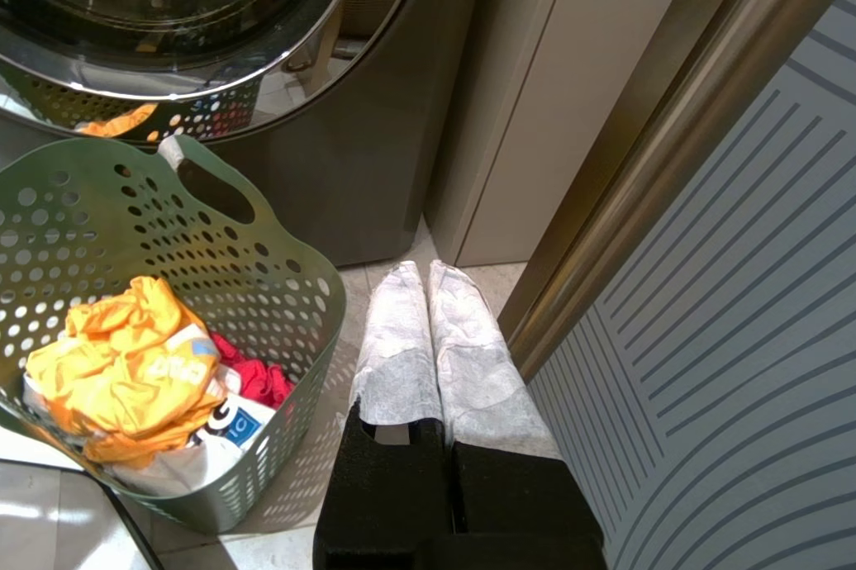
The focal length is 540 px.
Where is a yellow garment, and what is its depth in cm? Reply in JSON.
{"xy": [123, 378], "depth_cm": 63.2}
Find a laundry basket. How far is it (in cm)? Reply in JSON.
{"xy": [86, 220], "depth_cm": 64.3}
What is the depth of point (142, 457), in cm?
62.3
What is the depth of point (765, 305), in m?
0.238
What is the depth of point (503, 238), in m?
0.874
